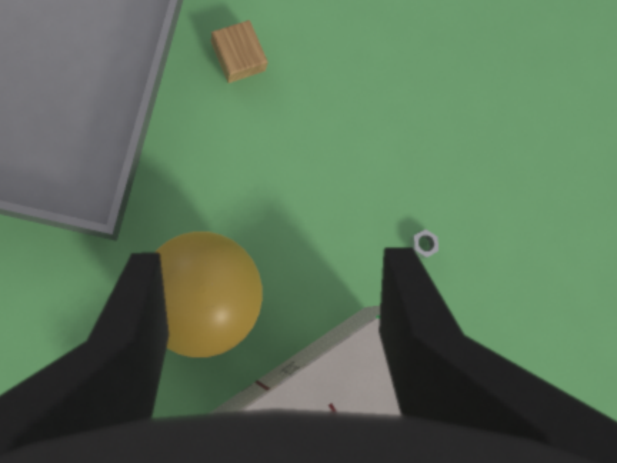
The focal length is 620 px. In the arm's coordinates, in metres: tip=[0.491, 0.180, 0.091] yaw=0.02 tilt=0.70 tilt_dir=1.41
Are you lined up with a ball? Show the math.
Ball: pixel (209, 293)
Where the gripper would land if it went straight down: (217, 315)
Offset right in the image ≈ -0.004 m
Offset up in the image ≈ 0.009 m
Image right, in the arm's axes = (cos(yaw), sin(yaw)) = (cos(0.02), sin(0.02)) = (1.000, 0.020)
Image up, in the arm's axes = (-sin(yaw), cos(yaw)) = (-0.020, 1.000)
Move = offset right * image right + offset up * image up = -0.004 * (1.000, 0.020) + 0.009 * (-0.020, 1.000) = (-0.004, 0.009) m
Goal = tip + move = (0.491, 0.180) + (-0.004, 0.009) = (0.487, 0.189) m
Length of the move = sqrt((-0.004)^2 + 0.009^2) = 0.010 m
Lined up (within 0.02 m)? 0.010 < 0.02, so yes
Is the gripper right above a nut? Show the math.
Nut: pixel (430, 239)
Where the gripper would land if it went straight down: (217, 315)
Offset right in the image ≈ 0.117 m
Offset up in the image ≈ 0.039 m
Image right, in the arm's axes = (cos(yaw), sin(yaw)) = (cos(0.02), sin(0.02)) = (1.000, 0.020)
Image up, in the arm's axes = (-sin(yaw), cos(yaw)) = (-0.020, 1.000)
Move = offset right * image right + offset up * image up = 0.117 * (1.000, 0.020) + 0.039 * (-0.020, 1.000) = (0.116, 0.041) m
Goal = tip + move = (0.491, 0.180) + (0.116, 0.041) = (0.607, 0.221) m
Length of the move = sqrt(0.116^2 + 0.041^2) = 0.123 m
Lined up (within 0.02 m)? 0.123 >= 0.02, so no
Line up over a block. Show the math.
Block: pixel (239, 52)
Where the gripper would land if it went straight down: (217, 315)
Offset right in the image ≈ 0.016 m
Offset up in the image ≈ 0.140 m
Image right, in the arm's axes = (cos(yaw), sin(yaw)) = (cos(0.02), sin(0.02)) = (1.000, 0.020)
Image up, in the arm's axes = (-sin(yaw), cos(yaw)) = (-0.020, 1.000)
Move = offset right * image right + offset up * image up = 0.016 * (1.000, 0.020) + 0.140 * (-0.020, 1.000) = (0.013, 0.140) m
Goal = tip + move = (0.491, 0.180) + (0.013, 0.140) = (0.504, 0.320) m
Length of the move = sqrt(0.013^2 + 0.140^2) = 0.141 m
Already lined up (within 0.02 m)? 0.141 >= 0.02, so no
